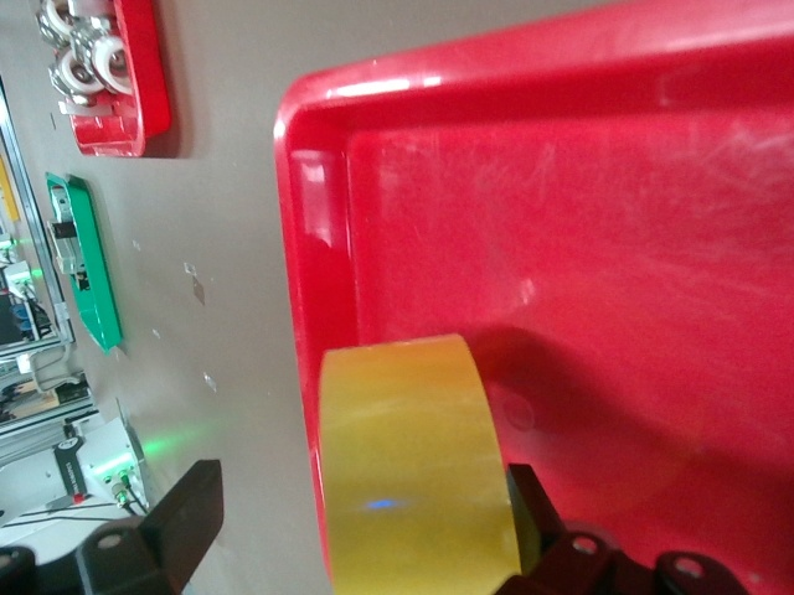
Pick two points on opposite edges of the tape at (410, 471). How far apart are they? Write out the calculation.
Real size ≈ 5.1 cm
Edges: (321, 480), (501, 462)
Apparent size = √((501 − 321)² + (480 − 462)²) = 181 px
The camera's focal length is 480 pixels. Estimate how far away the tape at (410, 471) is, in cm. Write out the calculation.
Distance from the camera = focal length × real size / apparent size = 480 × 5.1 / 181 = 13.5 cm
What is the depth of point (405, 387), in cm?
15.3
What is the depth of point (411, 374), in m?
0.158
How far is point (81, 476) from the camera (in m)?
1.054
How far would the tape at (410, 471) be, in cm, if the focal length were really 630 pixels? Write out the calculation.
Distance from the camera = focal length × real size / apparent size = 630 × 5.1 / 181 = 17.8 cm
